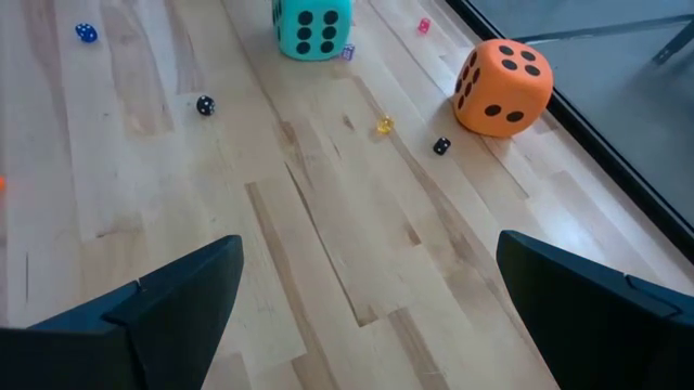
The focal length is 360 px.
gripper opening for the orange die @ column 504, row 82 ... 98 millimeters
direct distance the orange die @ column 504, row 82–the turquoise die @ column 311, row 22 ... 215 millimeters
